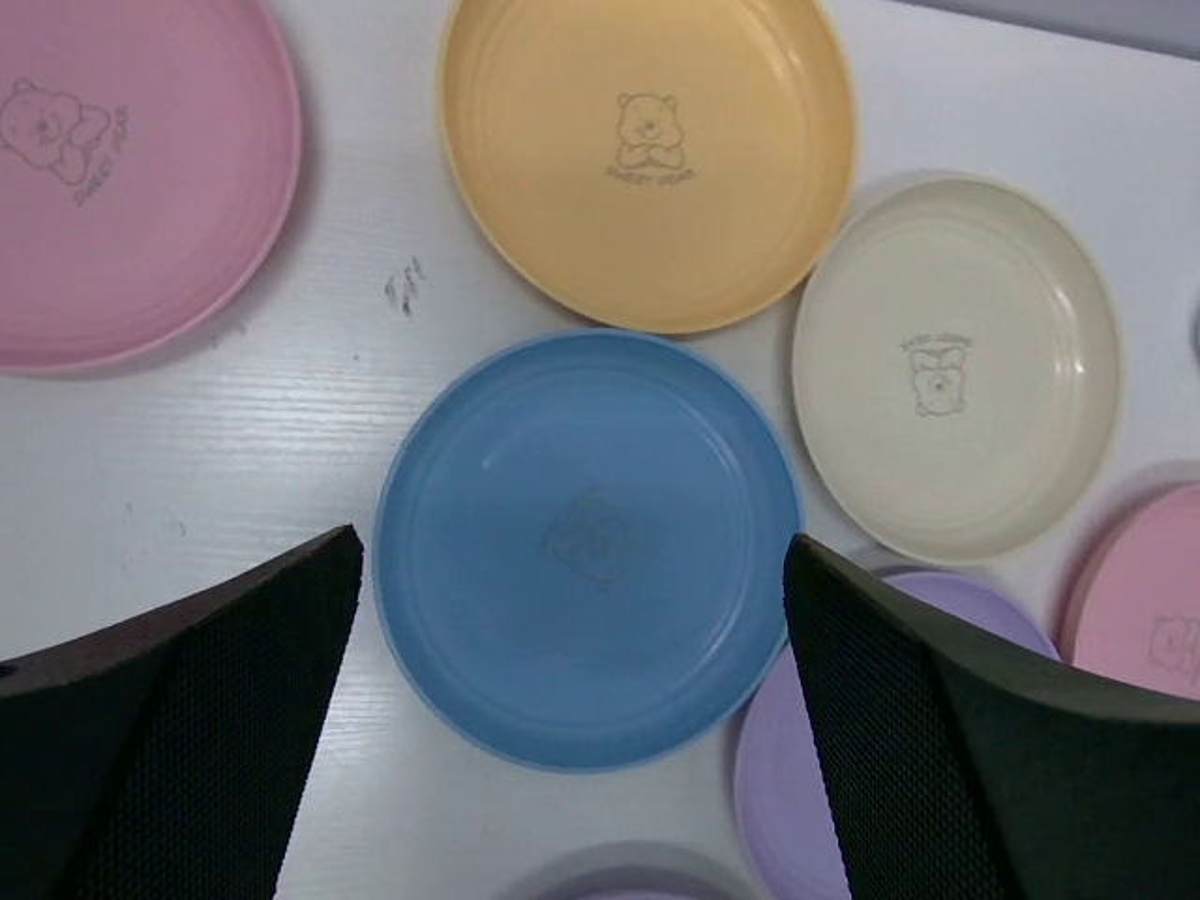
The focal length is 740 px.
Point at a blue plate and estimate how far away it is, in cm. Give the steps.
Pixel: (589, 507)
Endpoints: (552, 767), (616, 333)
Size in the image = √((616 − 552)² + (767 − 333)²) = 439 px
Real size ≈ 19.9 cm
Depth = focal length × real size / size in the image = 740 × 19.9 / 439 = 33.5 cm
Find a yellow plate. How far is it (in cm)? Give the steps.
Pixel: (651, 150)
Endpoints: (452, 166), (854, 166)
Size in the image = 854 − 452 = 402 px
Real size ≈ 19.1 cm
Depth = focal length × real size / size in the image = 740 × 19.1 / 402 = 35.2 cm
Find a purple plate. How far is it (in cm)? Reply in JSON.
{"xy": [784, 820], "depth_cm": 37.6}
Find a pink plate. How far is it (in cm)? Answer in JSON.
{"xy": [152, 111], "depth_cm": 30.5}
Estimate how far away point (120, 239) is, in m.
0.302
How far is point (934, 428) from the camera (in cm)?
39.1
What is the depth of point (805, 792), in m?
0.378
